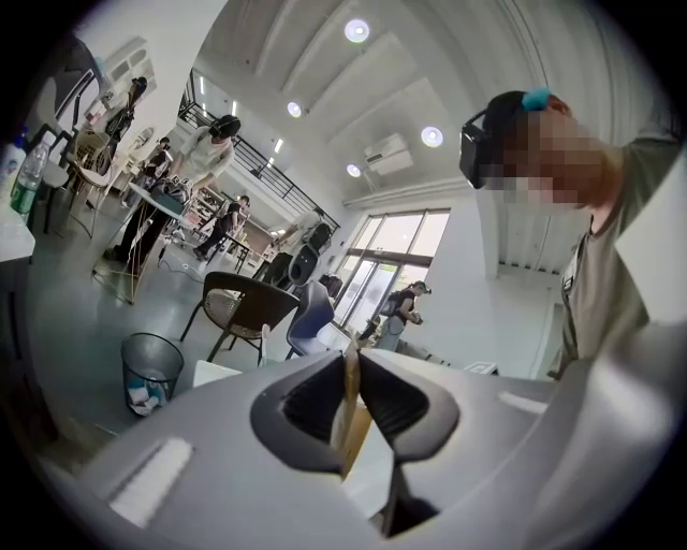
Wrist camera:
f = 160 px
What depth does the camera see the spot at pixel 213,287 at, in meters? Number only.
0.63

What depth does the camera see the spot at pixel 248,309 at, in meters? Number only.
0.66

What depth does the camera see the spot at pixel 453,320 at, in meters? Number only.
2.47

What depth does the camera see the spot at pixel 293,161 at, in meters? Number only.
4.85

What depth does the camera see the spot at pixel 425,309 at, in meters? Number only.
2.92

What depth does the camera see the spot at pixel 488,299 at, in meters? Number only.
2.20

What is the true 3D distance from the spot at pixel 293,161 to the spot at pixel 248,309, in meters? Number only.
6.05

